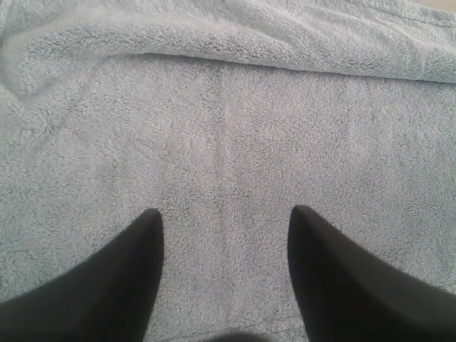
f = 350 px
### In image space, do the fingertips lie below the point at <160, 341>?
no

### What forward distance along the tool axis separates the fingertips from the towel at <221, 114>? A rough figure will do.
about 5 in

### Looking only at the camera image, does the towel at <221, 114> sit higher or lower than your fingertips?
higher

